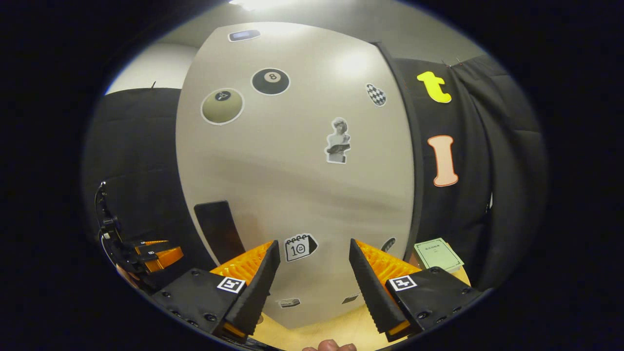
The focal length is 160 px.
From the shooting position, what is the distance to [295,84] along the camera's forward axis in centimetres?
14.9

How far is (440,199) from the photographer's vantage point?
592 mm

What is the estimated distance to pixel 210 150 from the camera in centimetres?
11.8

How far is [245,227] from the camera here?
0.453ft

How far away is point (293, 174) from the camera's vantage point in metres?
0.160

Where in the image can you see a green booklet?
(438, 254)

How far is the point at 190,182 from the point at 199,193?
0.047 ft

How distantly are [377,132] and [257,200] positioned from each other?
193mm

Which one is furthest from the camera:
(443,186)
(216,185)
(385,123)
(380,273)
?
(443,186)

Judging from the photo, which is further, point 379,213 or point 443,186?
point 443,186

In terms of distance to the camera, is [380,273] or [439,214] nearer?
[380,273]

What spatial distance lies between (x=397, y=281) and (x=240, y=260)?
4.46 inches

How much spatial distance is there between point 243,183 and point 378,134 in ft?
0.651

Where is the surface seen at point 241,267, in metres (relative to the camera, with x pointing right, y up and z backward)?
(-0.052, -0.074, -0.088)

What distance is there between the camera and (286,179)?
0.157 metres

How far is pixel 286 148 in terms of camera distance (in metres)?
0.154

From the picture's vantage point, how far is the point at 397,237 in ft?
0.868

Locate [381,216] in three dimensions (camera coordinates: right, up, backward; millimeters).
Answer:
(114, -70, -231)
